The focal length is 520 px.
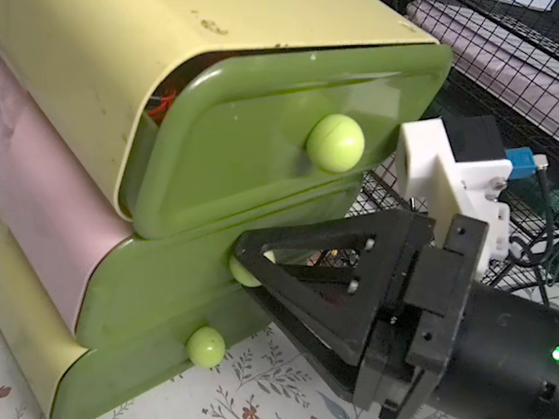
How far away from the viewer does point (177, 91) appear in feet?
0.538

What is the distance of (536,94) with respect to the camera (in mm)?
545

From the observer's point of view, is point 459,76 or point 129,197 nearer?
point 129,197

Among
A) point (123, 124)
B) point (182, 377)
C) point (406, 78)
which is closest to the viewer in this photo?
point (123, 124)

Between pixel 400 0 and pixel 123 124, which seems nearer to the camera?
pixel 123 124

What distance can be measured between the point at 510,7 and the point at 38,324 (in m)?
0.599

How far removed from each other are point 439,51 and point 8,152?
214 mm

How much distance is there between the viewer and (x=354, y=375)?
0.255m

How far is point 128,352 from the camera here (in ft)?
0.851

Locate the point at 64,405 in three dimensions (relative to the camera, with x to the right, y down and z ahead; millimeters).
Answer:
(-112, 96, 251)

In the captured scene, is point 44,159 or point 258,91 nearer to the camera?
point 258,91

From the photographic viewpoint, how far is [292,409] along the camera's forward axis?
36.4 centimetres

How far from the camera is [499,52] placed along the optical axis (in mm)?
565

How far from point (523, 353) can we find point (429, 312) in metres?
0.040

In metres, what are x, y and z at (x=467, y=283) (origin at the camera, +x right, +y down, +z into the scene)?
(0.069, 0.027, 0.219)

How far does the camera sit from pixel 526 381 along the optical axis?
8.67 inches

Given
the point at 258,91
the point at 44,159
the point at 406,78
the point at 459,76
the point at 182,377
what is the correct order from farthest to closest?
the point at 459,76 > the point at 182,377 > the point at 406,78 > the point at 44,159 > the point at 258,91

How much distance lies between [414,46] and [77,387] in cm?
22.4

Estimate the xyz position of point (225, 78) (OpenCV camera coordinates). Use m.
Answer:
(-0.019, -0.040, 0.172)

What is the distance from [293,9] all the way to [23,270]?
17.6cm

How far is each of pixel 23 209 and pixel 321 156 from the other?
0.138 m

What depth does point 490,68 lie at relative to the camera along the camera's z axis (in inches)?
22.37

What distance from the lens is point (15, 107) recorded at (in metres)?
0.225
